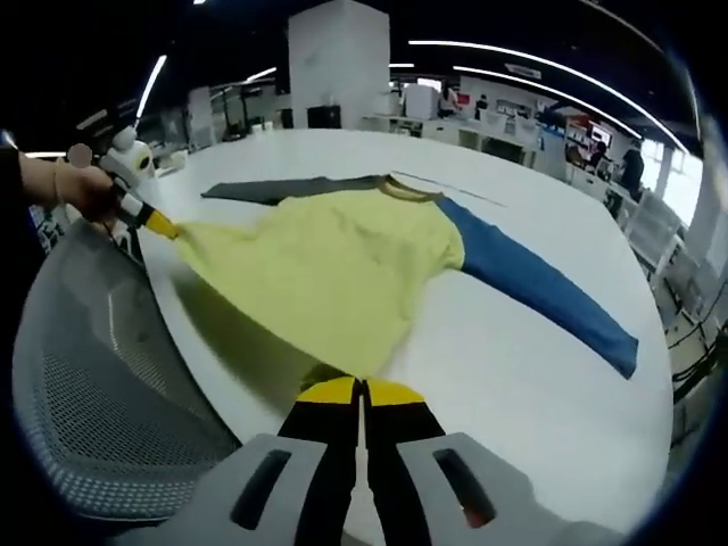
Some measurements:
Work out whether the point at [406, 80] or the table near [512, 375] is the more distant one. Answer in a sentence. As for the point at [406, 80] and the table near [512, 375], the farther away is the point at [406, 80].
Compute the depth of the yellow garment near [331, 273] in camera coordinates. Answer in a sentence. The yellow garment near [331, 273] sits 0.256 meters from the camera.
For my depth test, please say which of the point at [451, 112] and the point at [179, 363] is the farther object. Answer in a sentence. Comparing the point at [179, 363] and the point at [451, 112], the more distant object is the point at [451, 112].
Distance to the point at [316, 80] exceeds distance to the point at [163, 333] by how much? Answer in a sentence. Compared with the point at [163, 333], the point at [316, 80] is farther from the lens by 2.163 meters.
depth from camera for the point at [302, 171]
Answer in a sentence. The depth at the point at [302, 171] is 0.590 meters.
